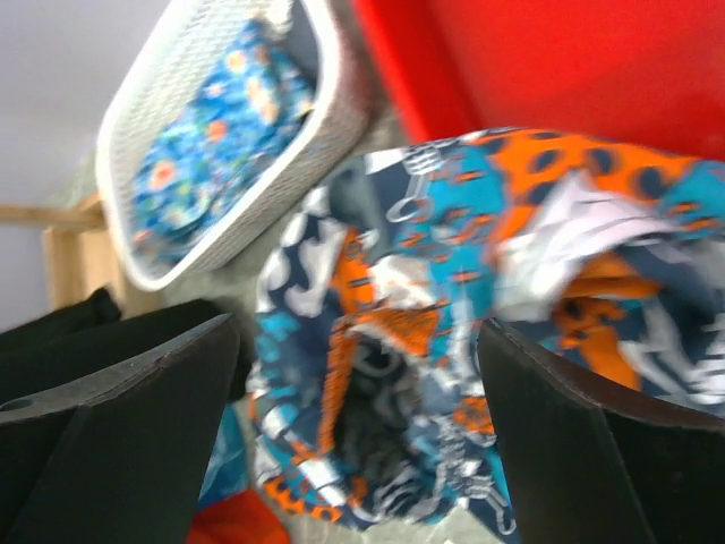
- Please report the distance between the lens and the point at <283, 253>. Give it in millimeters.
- Approximately 331 mm
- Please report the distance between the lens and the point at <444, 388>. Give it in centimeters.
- Approximately 27.2 cm
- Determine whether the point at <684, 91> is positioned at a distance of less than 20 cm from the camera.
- No
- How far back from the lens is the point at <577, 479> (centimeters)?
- Approximately 7.6 cm
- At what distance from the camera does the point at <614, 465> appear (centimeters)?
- Approximately 6.4 cm
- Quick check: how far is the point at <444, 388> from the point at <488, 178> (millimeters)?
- Approximately 128 mm
